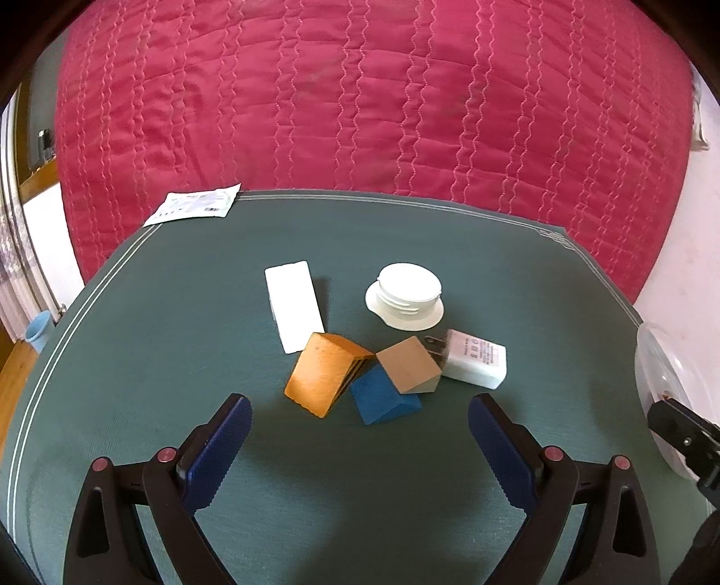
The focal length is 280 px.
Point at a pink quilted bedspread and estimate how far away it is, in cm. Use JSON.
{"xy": [546, 110], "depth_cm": 30.6}
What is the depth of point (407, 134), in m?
0.37
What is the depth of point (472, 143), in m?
0.38
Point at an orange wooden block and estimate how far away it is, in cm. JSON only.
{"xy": [331, 360], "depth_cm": 15.4}
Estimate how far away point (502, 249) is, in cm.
33.8
